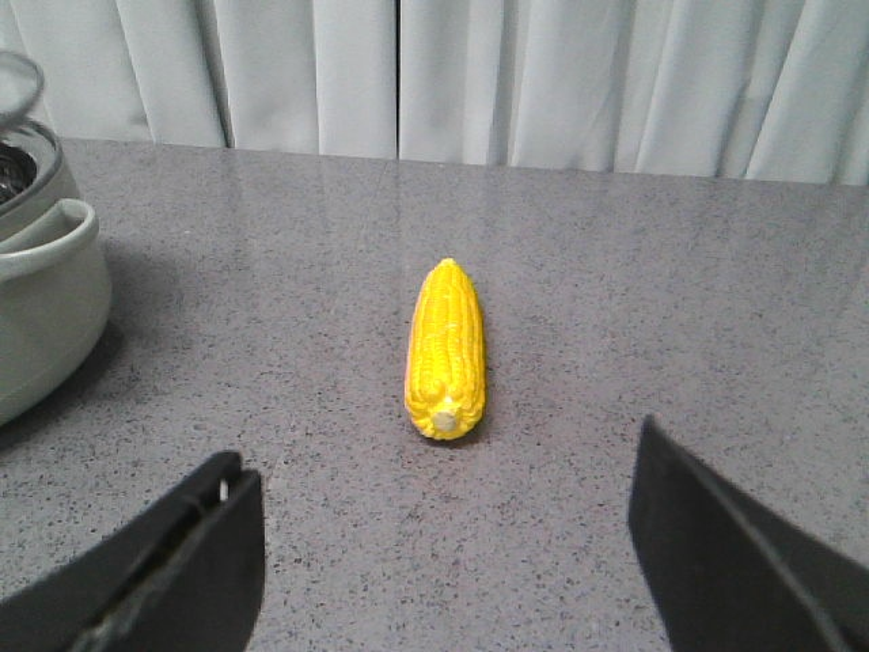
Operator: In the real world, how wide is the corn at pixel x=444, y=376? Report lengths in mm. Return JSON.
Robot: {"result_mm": 47}
